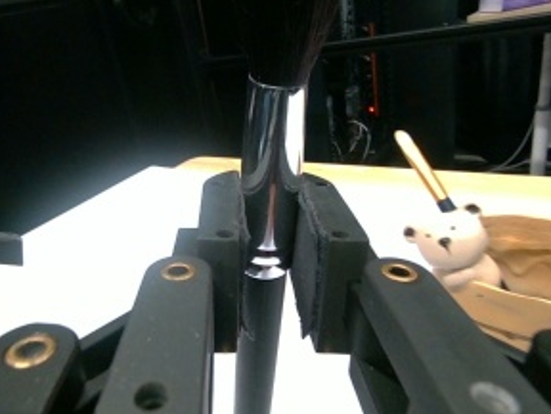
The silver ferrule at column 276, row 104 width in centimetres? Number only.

1.3

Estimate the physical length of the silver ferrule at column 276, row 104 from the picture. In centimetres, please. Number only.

3.9

